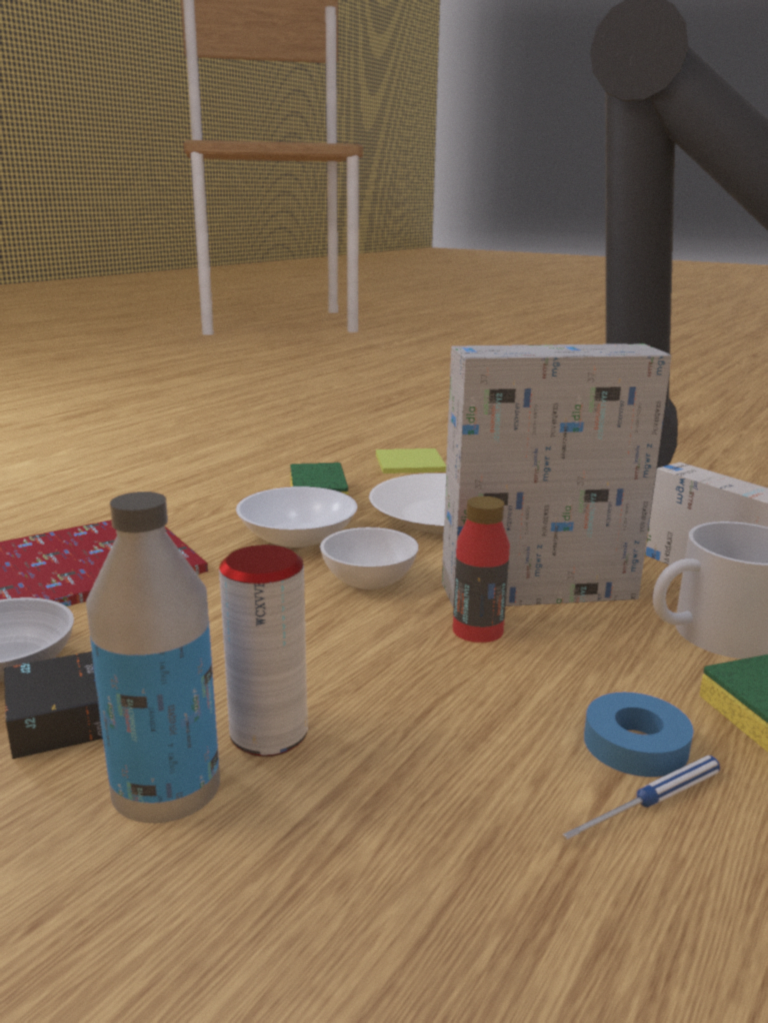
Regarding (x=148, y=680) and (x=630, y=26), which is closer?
(x=148, y=680)

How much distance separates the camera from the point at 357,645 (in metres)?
0.694

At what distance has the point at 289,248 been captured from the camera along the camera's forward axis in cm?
450.6

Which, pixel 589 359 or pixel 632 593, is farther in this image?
pixel 632 593

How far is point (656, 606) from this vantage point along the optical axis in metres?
0.688

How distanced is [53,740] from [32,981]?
0.599 feet

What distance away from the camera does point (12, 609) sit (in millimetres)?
694

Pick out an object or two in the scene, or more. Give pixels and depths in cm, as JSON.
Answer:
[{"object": "box", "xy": [51, 704], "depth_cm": 55.6}]

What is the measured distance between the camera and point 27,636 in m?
0.688

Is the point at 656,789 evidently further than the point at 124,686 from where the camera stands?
Yes

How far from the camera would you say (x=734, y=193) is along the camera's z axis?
80.5 centimetres

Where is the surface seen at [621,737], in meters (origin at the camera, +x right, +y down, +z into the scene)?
(0.156, 0.148, 0.550)

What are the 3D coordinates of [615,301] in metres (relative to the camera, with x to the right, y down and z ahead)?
(0.245, -0.222, 0.886)

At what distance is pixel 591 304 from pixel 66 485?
222.3 centimetres

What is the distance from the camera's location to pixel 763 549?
73.0 cm

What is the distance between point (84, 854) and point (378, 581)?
36.3cm

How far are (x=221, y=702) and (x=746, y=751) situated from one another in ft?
1.208

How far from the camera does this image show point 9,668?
0.597 m
